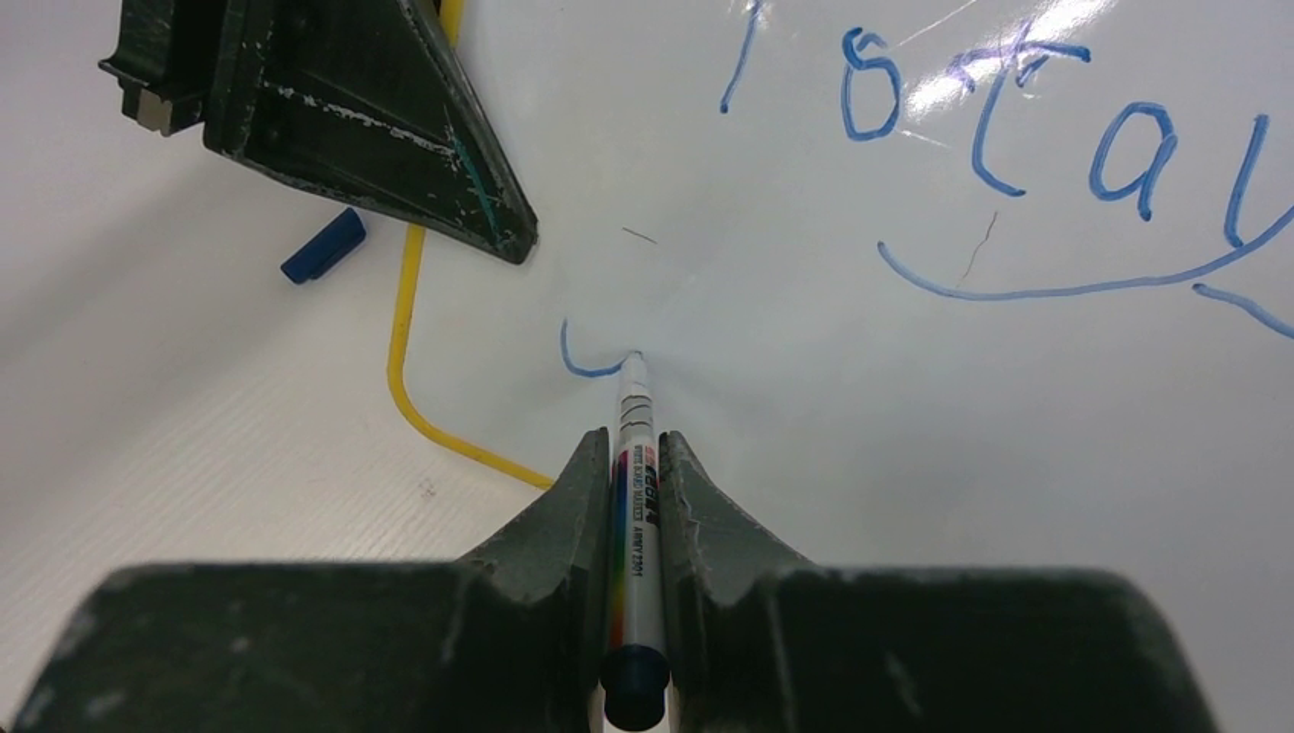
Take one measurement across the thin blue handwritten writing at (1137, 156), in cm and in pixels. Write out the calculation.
Actual size ≈ 1.7 cm
Opposite edges: (1098, 143), (1163, 166)
Size in the image = sqrt((1163 - 1098)^2 + (166 - 143)^2) = 69 px
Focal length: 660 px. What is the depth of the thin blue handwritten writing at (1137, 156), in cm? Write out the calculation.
Distance from the camera = focal length * actual size / size in the image = 660 * 1.7 / 69 = 16.3 cm
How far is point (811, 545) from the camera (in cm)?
23.9
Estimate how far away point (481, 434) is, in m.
0.253
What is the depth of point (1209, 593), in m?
0.213
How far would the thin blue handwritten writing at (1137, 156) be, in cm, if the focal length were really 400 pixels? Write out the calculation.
Distance from the camera = focal length * actual size / size in the image = 400 * 1.7 / 69 = 9.9 cm
